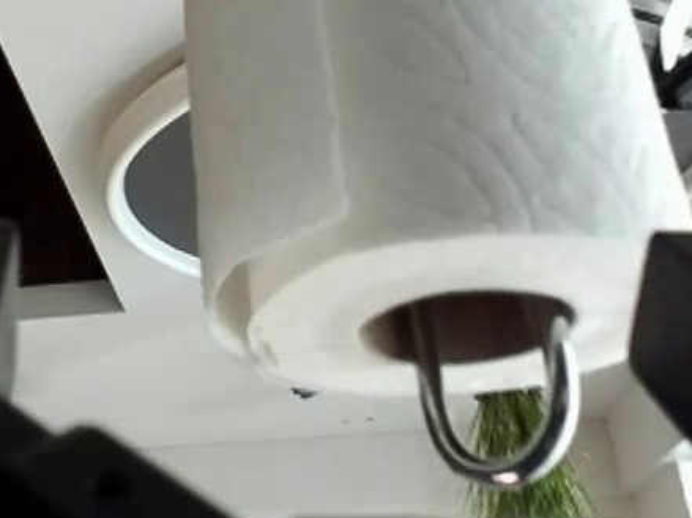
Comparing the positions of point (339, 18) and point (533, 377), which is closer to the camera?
point (339, 18)

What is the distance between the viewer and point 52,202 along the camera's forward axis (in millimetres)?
1245

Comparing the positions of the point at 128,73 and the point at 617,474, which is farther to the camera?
the point at 617,474

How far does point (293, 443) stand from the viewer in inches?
70.48

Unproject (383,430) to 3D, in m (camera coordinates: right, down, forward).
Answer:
(0.048, 0.253, 1.803)

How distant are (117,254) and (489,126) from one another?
34.58 inches

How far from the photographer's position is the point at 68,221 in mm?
1237

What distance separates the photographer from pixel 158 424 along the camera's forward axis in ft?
5.38

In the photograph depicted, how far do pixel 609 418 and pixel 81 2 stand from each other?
1252 mm

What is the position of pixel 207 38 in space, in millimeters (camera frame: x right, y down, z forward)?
(-30, -47, 246)

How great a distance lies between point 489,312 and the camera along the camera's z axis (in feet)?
0.81

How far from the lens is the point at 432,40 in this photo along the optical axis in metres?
0.22

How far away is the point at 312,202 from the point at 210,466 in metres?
1.61

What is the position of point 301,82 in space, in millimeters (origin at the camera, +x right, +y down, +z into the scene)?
(-8, -33, 220)

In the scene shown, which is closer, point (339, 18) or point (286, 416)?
point (339, 18)

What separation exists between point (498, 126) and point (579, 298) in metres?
0.04

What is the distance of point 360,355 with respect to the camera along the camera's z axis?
253 mm

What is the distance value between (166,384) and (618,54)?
127.3 centimetres

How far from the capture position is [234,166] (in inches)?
8.93

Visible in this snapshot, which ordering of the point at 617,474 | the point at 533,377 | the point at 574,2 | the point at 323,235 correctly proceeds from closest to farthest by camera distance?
the point at 323,235
the point at 574,2
the point at 533,377
the point at 617,474

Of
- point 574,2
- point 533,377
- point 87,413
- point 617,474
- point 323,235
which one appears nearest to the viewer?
point 323,235

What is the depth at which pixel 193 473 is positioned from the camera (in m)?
1.77
